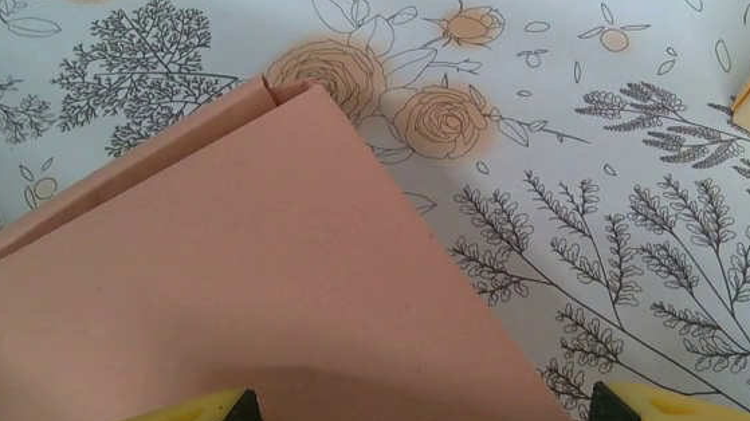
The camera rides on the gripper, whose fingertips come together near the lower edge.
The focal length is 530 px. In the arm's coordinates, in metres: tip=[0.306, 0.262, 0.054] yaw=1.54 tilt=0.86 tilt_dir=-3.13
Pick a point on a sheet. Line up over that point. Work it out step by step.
Sheet: at (537, 51)
Going straight down, the gripper lands at: (426, 411)
Gap right in the image ≈ 0.038 m
Gap up in the image ≈ 0.113 m
Image right, in the arm's axes = (cos(yaw), sin(yaw)) = (cos(1.54), sin(1.54)) = (0.031, 1.000)
Image up, in the arm's axes = (-sin(yaw), cos(yaw)) = (-1.000, 0.031)
Move = gap right × image right + gap up × image up = 0.038 × (0.031, 1.000) + 0.113 × (-1.000, 0.031) = (-0.112, 0.042) m
Target = tip + move = (0.306, 0.262) + (-0.112, 0.042) = (0.194, 0.304) m
Distance to move = √((-0.112)² + 0.042²) = 0.120 m
Lined up to begin with (within 0.02 m)? 0.120 ≥ 0.02, so no
